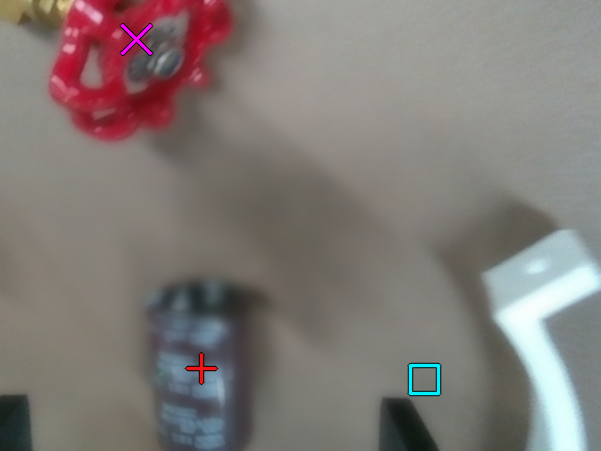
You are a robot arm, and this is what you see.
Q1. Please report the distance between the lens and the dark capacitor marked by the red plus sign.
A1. 162 millimeters

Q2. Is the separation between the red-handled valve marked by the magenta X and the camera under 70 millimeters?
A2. no

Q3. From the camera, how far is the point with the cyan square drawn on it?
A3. 187 millimeters

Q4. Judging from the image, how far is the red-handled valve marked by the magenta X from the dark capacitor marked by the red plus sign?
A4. 88 millimeters

